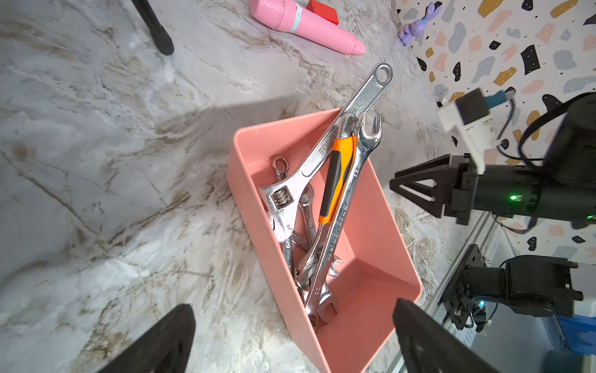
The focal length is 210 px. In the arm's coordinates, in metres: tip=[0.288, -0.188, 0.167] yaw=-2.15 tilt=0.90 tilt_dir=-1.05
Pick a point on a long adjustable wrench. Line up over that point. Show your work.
Long adjustable wrench: at (280, 195)
Where the gripper would land: (225, 284)
Offset right in the picture ≈ 0.045 m
Offset up in the picture ≈ 0.088 m
Picture right, in the arm's axes = (cos(yaw), sin(yaw)) = (cos(-2.15), sin(-2.15)) = (-0.547, -0.837)
Picture up, in the arm's axes = (-sin(yaw), cos(yaw)) = (0.837, -0.547)
Move = offset right × picture right + offset up × picture up = 0.045 × (-0.547, -0.837) + 0.088 × (0.837, -0.547) = (0.049, -0.086) m
New position = tip + move = (0.288, -0.188) + (0.049, -0.086) = (0.337, -0.274) m
Distance to move = √(0.049² + (-0.086)²) = 0.099 m
Lined up before the move (within 0.02 m)? 0.099 ≥ 0.02, so no
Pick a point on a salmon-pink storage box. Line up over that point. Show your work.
Salmon-pink storage box: at (377, 278)
Where the gripper would land: (225, 284)
Offset right in the picture ≈ 0.207 m
Offset up in the picture ≈ -0.002 m
Picture right, in the arm's axes = (cos(yaw), sin(yaw)) = (cos(-2.15), sin(-2.15)) = (-0.547, -0.837)
Picture up, in the arm's axes = (-sin(yaw), cos(yaw)) = (0.837, -0.547)
Move = offset right × picture right + offset up × picture up = 0.207 × (-0.547, -0.837) + (-0.002) × (0.837, -0.547) = (-0.115, -0.172) m
New position = tip + move = (0.288, -0.188) + (-0.115, -0.172) = (0.173, -0.360) m
Distance to move = √((-0.115)² + (-0.172)²) = 0.207 m
Lined up before the move (within 0.02 m)? 0.207 ≥ 0.02, so no
